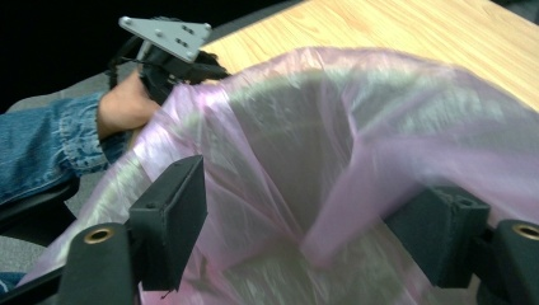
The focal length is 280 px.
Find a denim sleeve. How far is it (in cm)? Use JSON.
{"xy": [52, 150], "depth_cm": 34.5}
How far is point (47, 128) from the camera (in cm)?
34.1
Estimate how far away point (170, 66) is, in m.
0.307
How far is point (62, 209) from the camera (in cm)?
42.1
